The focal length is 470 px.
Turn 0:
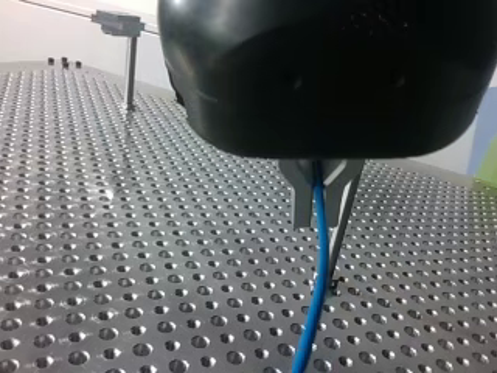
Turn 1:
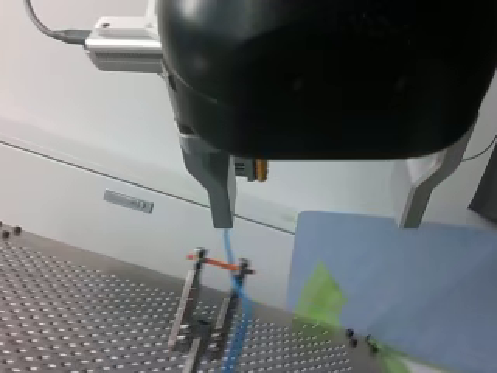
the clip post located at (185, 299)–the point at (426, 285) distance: 29.8 inches
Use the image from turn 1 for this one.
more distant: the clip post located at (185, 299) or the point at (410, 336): the point at (410, 336)
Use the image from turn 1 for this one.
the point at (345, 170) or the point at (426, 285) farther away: the point at (345, 170)
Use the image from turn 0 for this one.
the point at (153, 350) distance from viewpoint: 9.2 inches
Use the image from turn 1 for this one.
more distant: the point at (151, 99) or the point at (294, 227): the point at (151, 99)
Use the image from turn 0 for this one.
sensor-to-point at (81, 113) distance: 22.5 inches
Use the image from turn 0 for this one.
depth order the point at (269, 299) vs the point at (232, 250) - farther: the point at (232, 250)
